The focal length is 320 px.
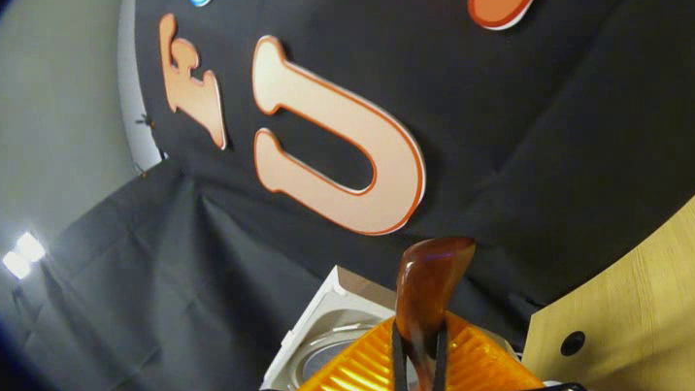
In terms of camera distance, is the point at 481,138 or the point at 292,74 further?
the point at 292,74

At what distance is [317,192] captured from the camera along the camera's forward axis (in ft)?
1.64

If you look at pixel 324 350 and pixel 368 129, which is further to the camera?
pixel 368 129

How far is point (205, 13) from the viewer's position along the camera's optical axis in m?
0.38

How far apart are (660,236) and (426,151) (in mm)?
411

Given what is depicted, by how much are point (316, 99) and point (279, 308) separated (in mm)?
679

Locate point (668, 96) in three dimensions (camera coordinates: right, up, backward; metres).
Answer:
(0.321, 0.112, -0.168)

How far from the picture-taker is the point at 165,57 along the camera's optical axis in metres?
0.54

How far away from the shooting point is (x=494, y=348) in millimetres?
94

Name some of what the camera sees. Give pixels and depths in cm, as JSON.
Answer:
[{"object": "handle", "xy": [426, 284], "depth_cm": 10.3}]

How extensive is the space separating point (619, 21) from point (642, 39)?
0.03 m

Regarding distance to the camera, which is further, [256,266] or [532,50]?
[256,266]

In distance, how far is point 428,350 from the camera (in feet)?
0.36

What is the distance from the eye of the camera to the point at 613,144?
0.23 m

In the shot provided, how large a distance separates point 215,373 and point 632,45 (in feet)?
3.55

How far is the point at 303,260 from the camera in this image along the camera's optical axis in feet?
2.30

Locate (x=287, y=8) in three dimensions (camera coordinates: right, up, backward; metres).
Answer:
(-0.086, 0.249, -0.304)

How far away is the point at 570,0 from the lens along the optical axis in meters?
0.16
